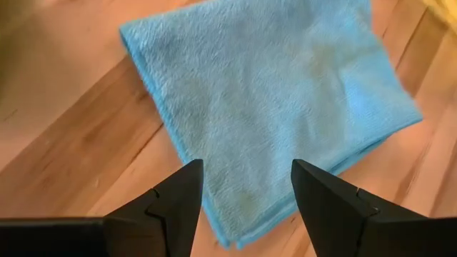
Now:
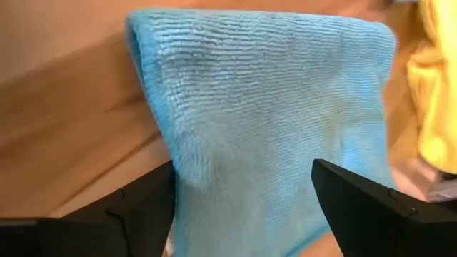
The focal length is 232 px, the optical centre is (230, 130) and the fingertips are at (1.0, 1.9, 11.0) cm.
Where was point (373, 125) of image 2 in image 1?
[371, 57]
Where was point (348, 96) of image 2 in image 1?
[332, 38]
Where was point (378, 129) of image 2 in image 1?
[379, 59]
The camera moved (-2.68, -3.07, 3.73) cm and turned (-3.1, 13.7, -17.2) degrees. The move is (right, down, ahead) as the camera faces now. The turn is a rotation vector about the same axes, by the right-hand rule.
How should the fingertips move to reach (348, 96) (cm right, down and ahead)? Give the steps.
Match in image 1: (332, 38)
Lens distortion: small
Corrected for the turn = (332, 38) rotated by (3.1, -13.7, 17.2) degrees = (295, 56)
Parallax in x = 295 - 348 = -53 px
Pixels from centre = 295 - 230 = 65 px
Depth = (focal length * move right - pixels from centre * move ahead) / parallax = (232 * (-2.68) - 65 * 3.73) / (-53) = (-621.76 - 242.45) / (-53) = -864.21 / (-53) = 16.3 cm
Right of the camera ~ 8.4 cm
Down from the camera ~ -2.5 cm
From the fingertips = (right, down, depth) - fingertips = (8.4, -2.5, 16.3) - (1.0, 1.9, 11.0) = (7.4, -4.4, 5.3) cm
Between the fingers? no
